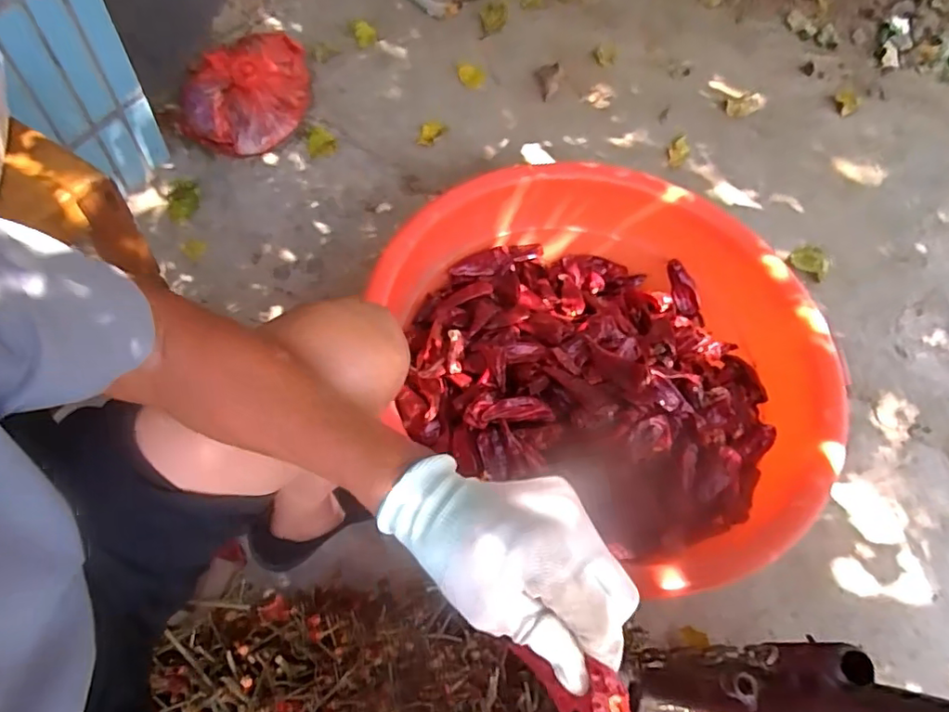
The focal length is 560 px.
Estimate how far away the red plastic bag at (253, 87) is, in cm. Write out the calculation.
Edges: (180, 96), (312, 96)
Actual size ≈ 26.0 cm
Size in pixels = 312 - 180 = 132 px
Depth = focal length * actual size / size in pixels = 560 * 26.0 / 132 = 110.3 cm
